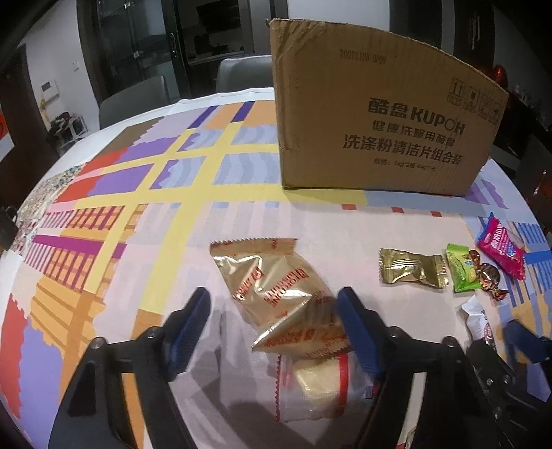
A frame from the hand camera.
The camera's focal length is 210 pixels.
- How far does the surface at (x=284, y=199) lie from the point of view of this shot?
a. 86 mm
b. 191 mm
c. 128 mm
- b
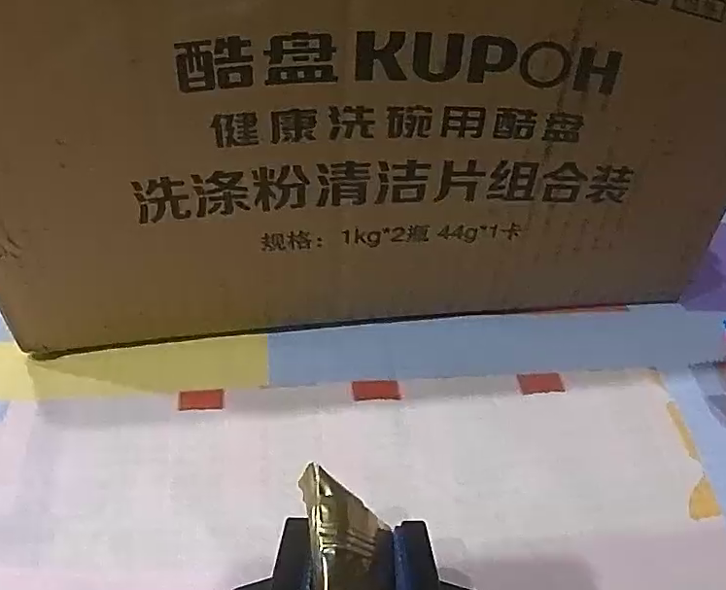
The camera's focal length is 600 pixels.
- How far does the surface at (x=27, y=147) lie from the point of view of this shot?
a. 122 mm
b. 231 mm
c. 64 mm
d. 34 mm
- a
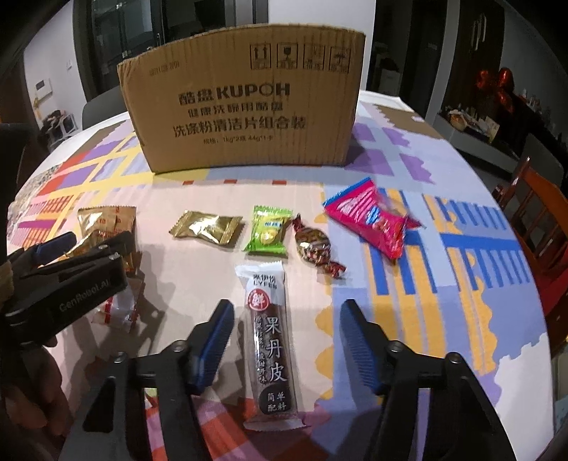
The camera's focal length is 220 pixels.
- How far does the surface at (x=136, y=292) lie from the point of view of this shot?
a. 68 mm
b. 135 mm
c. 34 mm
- b
